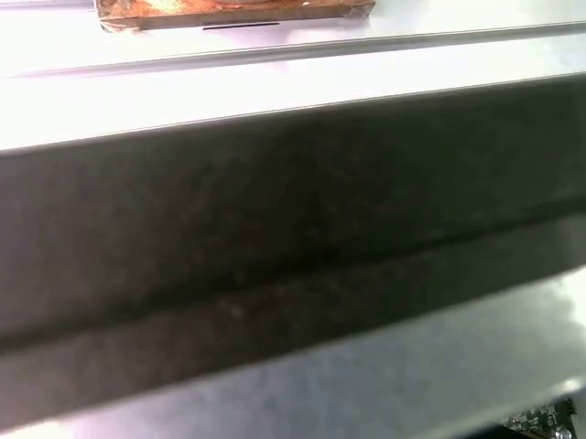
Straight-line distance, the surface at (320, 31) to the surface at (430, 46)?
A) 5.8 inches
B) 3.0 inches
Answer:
B
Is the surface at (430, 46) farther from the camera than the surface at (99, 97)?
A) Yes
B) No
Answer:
A
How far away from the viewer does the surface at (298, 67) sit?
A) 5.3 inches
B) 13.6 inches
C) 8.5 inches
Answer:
C
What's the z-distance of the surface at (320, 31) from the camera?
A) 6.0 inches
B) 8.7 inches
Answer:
B
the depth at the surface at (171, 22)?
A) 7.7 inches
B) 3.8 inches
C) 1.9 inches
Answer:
A
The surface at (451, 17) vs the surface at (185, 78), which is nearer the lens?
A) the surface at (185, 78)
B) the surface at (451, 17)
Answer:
A
